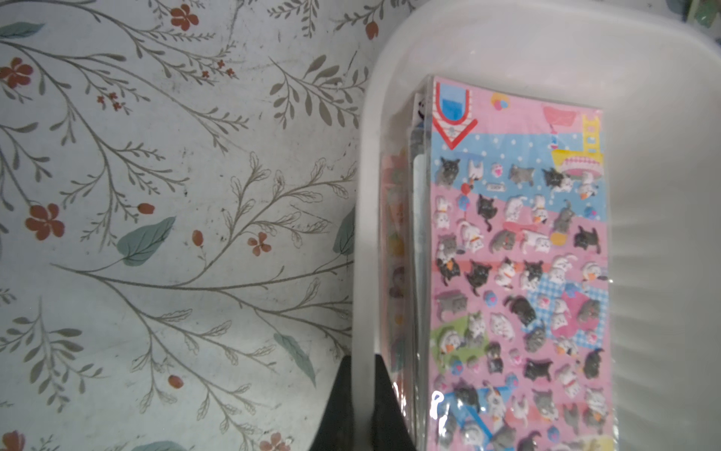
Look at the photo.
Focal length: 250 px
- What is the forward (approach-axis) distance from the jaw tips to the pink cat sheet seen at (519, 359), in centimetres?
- It's 1.0 cm.
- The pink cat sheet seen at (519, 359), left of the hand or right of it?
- Right!
